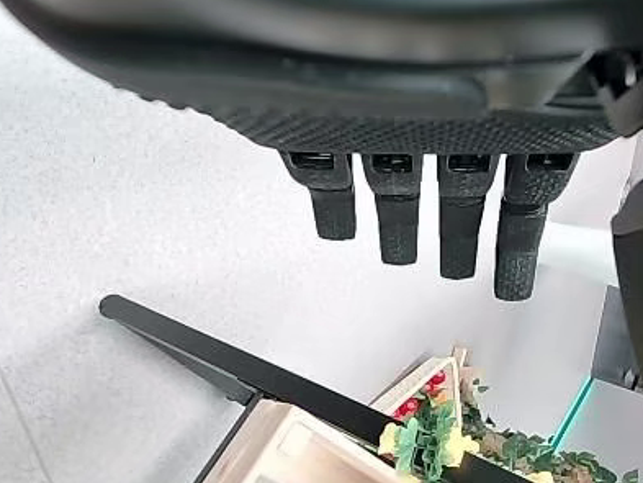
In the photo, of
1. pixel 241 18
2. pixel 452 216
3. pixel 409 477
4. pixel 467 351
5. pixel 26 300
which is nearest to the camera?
pixel 241 18

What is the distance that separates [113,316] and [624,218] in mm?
680

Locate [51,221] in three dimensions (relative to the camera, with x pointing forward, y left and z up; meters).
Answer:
(0.632, 0.292, 0.017)

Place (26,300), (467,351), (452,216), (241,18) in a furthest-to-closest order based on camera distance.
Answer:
1. (467,351)
2. (26,300)
3. (452,216)
4. (241,18)

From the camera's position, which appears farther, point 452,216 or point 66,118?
point 66,118

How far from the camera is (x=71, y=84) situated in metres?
0.63

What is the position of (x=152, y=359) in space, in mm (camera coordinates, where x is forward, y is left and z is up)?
(743, 230, -167)

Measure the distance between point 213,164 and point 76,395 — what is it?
13.77 inches

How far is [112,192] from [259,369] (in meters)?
0.30

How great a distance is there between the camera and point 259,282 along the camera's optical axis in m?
0.86

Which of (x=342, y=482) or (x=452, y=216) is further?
(x=342, y=482)

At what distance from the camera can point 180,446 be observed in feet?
2.62

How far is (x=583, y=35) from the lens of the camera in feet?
0.15

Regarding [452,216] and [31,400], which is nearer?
[452,216]

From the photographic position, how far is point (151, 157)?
701mm

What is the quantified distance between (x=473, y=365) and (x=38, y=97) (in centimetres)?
136.1

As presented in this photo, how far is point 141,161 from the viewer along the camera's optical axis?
693mm

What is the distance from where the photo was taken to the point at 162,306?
0.74 m

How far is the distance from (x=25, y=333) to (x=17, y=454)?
14.7 centimetres

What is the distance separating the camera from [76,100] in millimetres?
632

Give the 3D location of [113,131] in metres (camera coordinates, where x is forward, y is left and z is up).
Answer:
(0.664, 0.234, 0.124)

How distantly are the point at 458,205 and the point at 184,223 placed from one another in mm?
646

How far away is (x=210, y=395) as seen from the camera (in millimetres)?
821
